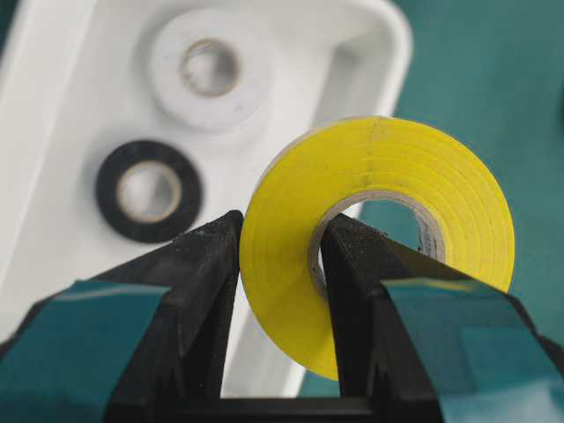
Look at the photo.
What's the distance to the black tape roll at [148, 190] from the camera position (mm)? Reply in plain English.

Maybe 352mm.

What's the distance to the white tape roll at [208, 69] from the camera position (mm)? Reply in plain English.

Maybe 354mm.

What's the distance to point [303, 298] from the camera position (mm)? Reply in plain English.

Maybe 152mm.

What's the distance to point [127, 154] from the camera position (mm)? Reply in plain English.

Maybe 348mm.

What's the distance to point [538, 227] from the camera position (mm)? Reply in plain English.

Maybe 379mm.

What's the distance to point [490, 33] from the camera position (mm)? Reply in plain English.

Maybe 375mm.

